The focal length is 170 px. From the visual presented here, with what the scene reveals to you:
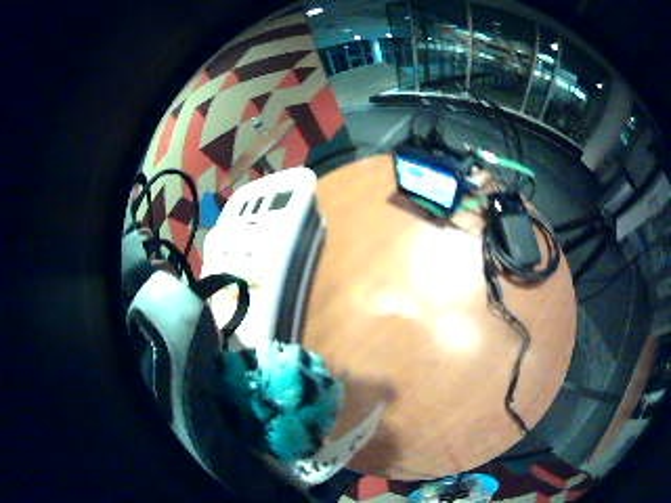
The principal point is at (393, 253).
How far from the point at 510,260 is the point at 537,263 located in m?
0.06

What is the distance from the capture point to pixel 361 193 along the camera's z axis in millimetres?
350

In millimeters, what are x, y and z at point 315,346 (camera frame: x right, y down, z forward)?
(-134, 161, 248)

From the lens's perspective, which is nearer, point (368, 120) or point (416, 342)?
point (416, 342)

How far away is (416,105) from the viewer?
6.747ft

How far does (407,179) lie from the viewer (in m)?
0.27

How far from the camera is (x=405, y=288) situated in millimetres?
268

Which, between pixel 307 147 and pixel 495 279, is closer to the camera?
pixel 495 279

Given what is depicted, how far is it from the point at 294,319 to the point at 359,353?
12.2 cm

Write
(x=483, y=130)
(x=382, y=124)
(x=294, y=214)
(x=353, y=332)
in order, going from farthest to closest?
(x=382, y=124)
(x=483, y=130)
(x=353, y=332)
(x=294, y=214)

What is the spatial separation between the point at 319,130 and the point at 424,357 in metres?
2.02

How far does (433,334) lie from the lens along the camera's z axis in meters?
0.24

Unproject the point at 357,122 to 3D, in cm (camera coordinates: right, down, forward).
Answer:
(-52.9, -193.6, 201.1)

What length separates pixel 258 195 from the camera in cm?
27.8

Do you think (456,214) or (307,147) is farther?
(307,147)

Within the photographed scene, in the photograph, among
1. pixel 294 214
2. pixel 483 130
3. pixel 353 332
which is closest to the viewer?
pixel 294 214

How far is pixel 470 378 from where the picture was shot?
0.20 metres

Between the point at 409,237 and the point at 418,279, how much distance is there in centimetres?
7.5

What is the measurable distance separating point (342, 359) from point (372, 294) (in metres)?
0.12

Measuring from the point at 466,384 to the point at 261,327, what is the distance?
295mm

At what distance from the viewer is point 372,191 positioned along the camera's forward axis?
34.8cm

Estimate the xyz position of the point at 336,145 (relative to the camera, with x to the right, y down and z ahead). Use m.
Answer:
(-0.636, -1.210, 1.607)

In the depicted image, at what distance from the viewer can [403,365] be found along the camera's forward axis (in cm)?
22.3
